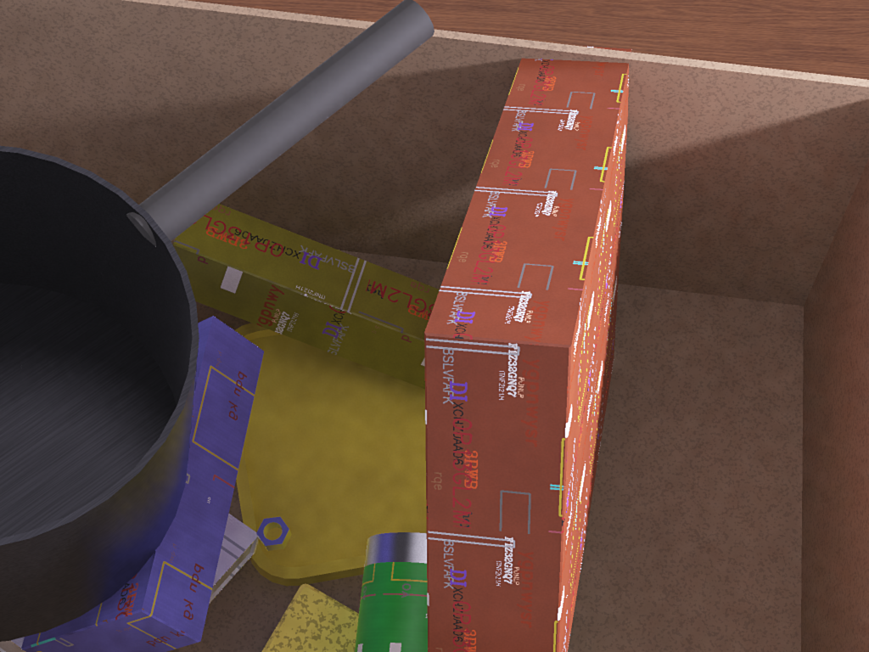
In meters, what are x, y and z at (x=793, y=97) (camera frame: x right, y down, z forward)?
(0.190, -0.121, 0.876)

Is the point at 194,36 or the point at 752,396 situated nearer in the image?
the point at 194,36

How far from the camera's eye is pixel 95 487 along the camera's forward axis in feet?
2.618

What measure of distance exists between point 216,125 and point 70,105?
8.6 cm

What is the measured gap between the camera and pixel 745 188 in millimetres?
950

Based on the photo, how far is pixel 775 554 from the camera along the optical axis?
962mm

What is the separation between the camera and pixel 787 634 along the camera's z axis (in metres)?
0.938

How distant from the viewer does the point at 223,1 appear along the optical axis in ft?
6.439

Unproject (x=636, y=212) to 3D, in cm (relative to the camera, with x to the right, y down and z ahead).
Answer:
(12.0, -6.7, 98.4)

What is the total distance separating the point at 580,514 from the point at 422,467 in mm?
213

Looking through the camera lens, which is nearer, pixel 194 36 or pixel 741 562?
pixel 194 36

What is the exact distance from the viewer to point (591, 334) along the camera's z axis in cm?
74.0

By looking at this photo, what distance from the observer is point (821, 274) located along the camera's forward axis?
3.299 ft

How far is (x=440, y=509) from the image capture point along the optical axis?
2.209 ft

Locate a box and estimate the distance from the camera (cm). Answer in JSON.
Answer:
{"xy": [308, 291], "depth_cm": 95.2}

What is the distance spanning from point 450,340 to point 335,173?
37.3cm

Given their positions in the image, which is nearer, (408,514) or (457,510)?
(457,510)

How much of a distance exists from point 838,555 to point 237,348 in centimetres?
33.4
